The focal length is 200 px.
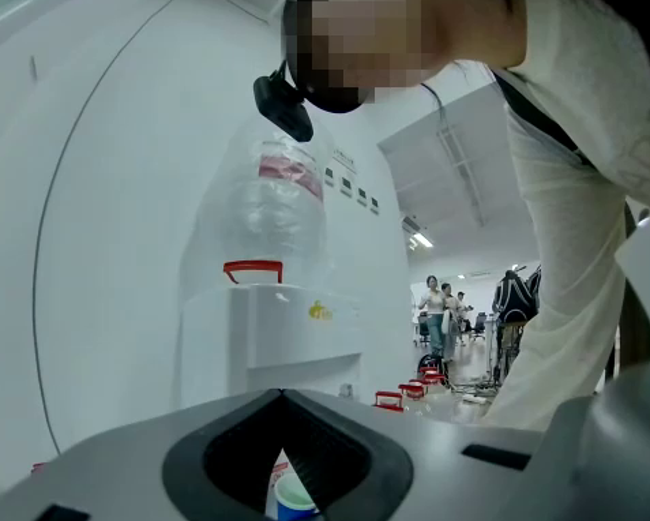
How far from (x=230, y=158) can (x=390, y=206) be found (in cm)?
129.4

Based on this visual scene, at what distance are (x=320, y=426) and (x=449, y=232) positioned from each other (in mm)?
7172

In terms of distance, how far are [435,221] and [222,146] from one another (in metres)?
6.033

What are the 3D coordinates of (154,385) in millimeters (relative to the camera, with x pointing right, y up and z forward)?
(-367, -269, 302)

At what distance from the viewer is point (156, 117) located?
42.4cm

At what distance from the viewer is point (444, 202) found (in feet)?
15.710

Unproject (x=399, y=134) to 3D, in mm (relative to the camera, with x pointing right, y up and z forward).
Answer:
(683, 1116, 1703)

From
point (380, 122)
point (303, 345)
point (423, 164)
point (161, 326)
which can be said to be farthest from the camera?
point (423, 164)

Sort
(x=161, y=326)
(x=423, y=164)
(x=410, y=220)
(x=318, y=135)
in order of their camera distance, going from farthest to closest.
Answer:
(x=410, y=220) > (x=423, y=164) > (x=318, y=135) > (x=161, y=326)

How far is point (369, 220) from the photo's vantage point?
118.5cm

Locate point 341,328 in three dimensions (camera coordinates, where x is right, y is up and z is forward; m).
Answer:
(0.030, -0.113, 0.338)

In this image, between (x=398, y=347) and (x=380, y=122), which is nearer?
(x=398, y=347)

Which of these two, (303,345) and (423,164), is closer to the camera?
(303,345)

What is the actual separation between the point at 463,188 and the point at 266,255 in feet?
17.594

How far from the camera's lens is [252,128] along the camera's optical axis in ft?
1.361

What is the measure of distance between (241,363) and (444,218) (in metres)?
6.363

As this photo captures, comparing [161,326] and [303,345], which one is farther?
[161,326]

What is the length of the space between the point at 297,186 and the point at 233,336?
0.303 m

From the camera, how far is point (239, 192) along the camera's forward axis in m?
0.378

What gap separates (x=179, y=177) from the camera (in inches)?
17.89

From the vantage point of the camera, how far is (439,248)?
22.454ft

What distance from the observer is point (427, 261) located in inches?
269.79

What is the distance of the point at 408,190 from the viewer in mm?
4468
